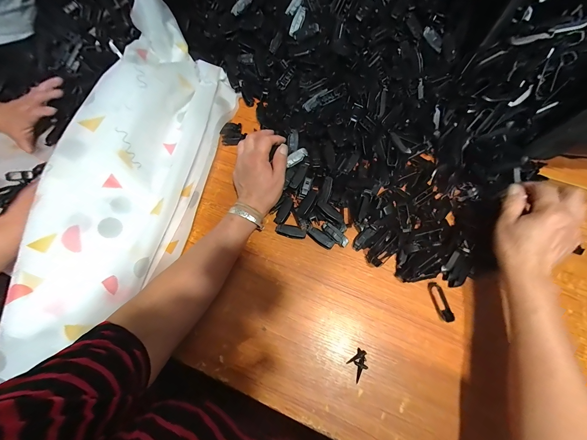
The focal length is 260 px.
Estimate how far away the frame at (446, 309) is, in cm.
38.1
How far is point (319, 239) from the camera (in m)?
0.409
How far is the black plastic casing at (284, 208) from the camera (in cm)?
43.3
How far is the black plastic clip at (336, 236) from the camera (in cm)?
41.5
